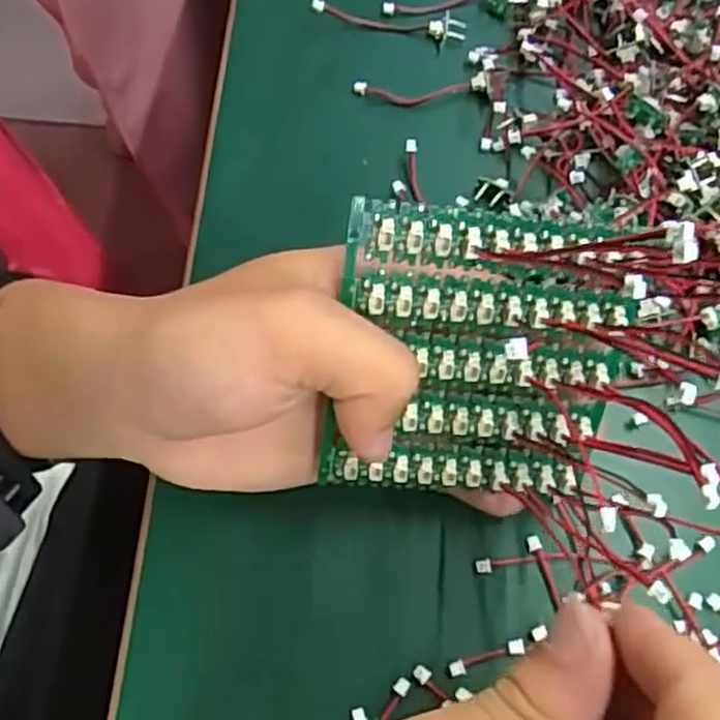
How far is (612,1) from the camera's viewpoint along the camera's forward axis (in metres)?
0.33

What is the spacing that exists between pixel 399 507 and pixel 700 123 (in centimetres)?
18.6

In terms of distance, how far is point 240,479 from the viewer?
234 mm

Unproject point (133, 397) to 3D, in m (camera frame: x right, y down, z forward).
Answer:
(-0.061, 0.010, 0.204)

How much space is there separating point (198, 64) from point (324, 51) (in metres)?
0.46

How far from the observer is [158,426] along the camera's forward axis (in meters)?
0.21

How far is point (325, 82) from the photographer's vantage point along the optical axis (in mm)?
337

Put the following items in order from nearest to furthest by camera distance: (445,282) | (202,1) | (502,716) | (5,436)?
(502,716), (445,282), (5,436), (202,1)

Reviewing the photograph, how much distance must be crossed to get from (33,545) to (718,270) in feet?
1.17

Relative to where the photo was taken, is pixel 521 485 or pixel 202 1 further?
pixel 202 1

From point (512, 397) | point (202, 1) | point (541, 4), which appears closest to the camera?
point (512, 397)

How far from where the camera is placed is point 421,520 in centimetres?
26.2

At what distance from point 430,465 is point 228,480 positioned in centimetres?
6.3

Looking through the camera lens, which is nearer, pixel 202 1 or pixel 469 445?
pixel 469 445

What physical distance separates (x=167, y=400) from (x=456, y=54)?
8.56 inches

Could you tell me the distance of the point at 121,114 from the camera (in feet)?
2.59

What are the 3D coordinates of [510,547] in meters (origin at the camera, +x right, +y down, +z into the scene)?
(0.051, 0.063, 0.255)

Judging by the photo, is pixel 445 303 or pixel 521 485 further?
pixel 521 485

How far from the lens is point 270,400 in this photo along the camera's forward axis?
7.52 inches

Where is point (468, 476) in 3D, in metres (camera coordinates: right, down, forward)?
(0.033, 0.035, 0.230)

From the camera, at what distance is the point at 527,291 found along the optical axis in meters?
0.21

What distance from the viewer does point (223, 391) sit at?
19.0 centimetres

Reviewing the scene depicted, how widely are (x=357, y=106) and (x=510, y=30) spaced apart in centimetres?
7.7
